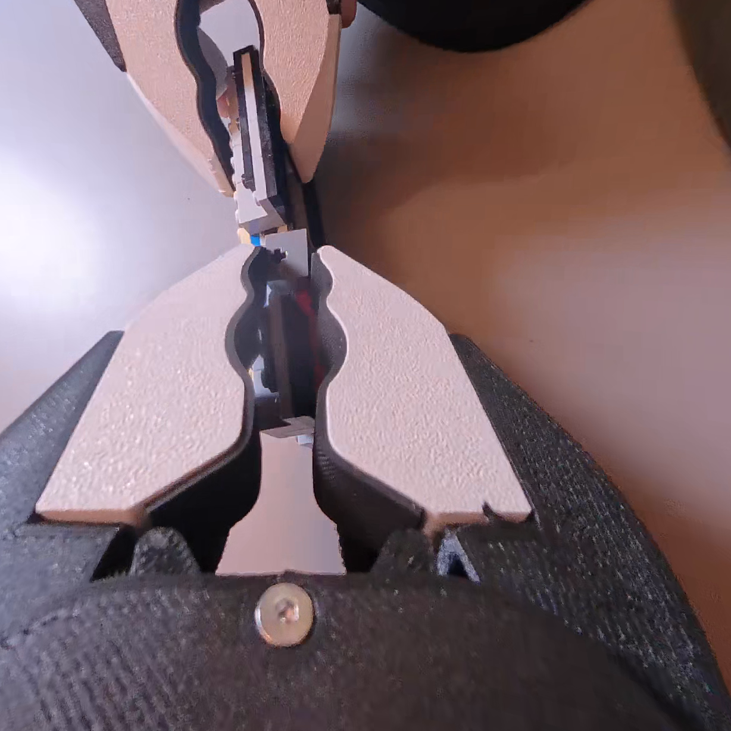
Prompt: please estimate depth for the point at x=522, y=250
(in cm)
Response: The z-distance from the camera to the point at x=522, y=250 is 19.8 cm.

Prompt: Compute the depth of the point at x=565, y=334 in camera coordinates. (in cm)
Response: The point at x=565, y=334 sits 19.0 cm from the camera.

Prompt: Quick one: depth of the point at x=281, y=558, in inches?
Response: Looking through the camera, the point at x=281, y=558 is about 7.0 in away.

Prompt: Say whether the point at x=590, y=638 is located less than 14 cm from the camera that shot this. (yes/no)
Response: Yes

